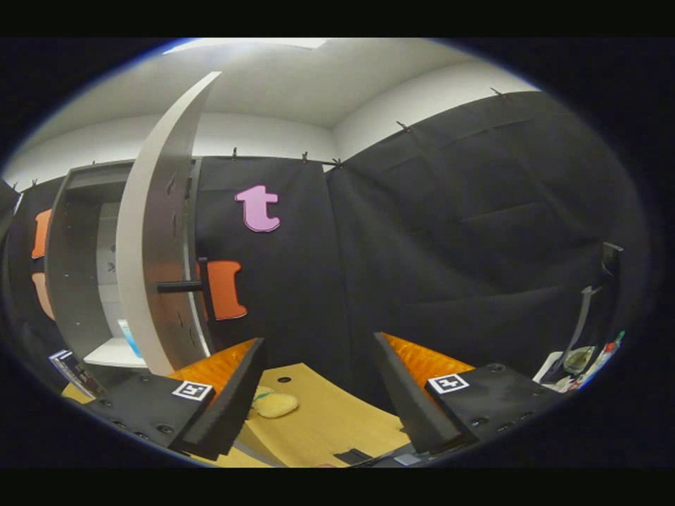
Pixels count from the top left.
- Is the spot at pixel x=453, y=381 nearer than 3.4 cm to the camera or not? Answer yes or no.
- no
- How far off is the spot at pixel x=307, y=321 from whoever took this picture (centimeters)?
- approximately 108.2 cm
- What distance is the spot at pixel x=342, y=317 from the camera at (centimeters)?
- approximately 116.3 cm
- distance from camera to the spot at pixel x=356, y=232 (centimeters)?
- approximately 117.5 cm
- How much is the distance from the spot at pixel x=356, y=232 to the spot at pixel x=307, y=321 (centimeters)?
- approximately 57.1 cm
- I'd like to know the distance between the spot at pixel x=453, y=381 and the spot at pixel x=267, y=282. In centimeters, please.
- approximately 103.1 cm
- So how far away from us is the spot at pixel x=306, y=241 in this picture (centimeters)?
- approximately 116.8 cm
